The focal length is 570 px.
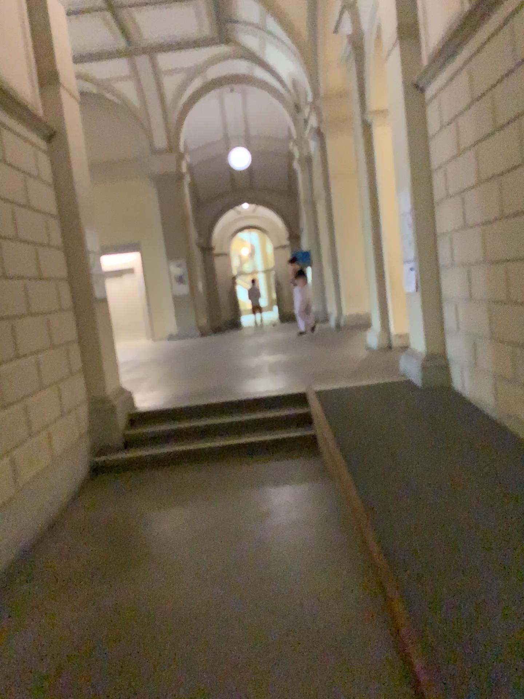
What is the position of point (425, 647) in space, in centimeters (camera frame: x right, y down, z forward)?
(61, 113, 215)

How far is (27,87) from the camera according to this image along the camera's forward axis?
4.37 metres

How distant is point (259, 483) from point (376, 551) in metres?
1.67

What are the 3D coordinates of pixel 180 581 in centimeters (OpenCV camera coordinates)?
(-43, 123, 299)

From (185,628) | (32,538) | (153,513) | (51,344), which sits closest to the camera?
(185,628)

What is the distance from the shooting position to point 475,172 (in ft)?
13.4

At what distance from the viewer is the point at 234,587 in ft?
9.40

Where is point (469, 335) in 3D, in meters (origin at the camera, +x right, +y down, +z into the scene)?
(1.67, -0.09, 4.61)

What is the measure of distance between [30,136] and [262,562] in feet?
11.8

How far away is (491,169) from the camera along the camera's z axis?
3.83 meters

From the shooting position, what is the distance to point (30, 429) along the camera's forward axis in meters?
3.98

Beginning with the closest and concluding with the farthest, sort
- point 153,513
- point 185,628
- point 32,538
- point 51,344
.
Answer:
point 185,628, point 32,538, point 153,513, point 51,344

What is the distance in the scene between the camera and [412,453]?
3908 mm

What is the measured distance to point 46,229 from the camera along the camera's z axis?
4711mm

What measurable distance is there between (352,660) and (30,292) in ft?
11.0

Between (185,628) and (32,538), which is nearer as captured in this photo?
(185,628)

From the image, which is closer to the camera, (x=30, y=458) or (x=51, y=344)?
(x=30, y=458)

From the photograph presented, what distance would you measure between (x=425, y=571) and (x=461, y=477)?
0.99 meters

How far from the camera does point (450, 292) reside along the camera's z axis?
482cm

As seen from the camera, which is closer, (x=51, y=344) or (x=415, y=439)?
(x=415, y=439)

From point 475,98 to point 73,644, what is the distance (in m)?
4.04

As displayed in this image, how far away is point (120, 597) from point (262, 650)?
2.98ft

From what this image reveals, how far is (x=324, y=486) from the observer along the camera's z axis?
412 cm
